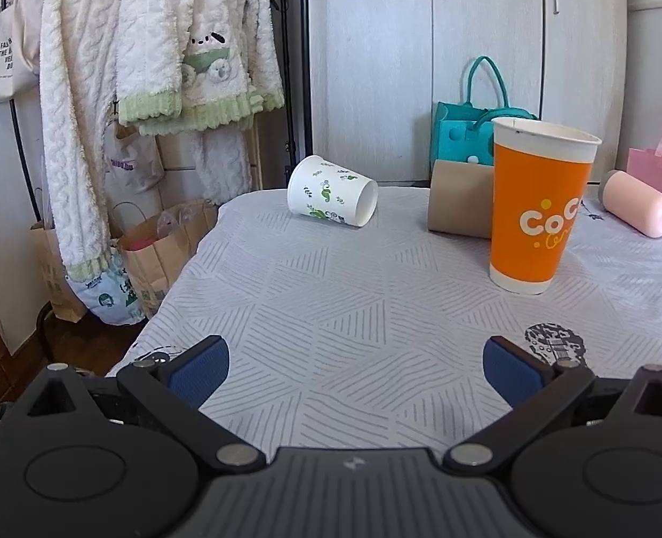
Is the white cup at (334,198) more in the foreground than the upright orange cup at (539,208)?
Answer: No.
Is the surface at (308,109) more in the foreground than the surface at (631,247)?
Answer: No.
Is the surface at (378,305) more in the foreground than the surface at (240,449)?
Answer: No.
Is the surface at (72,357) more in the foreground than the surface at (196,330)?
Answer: No.
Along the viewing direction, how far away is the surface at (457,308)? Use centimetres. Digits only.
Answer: 29.5
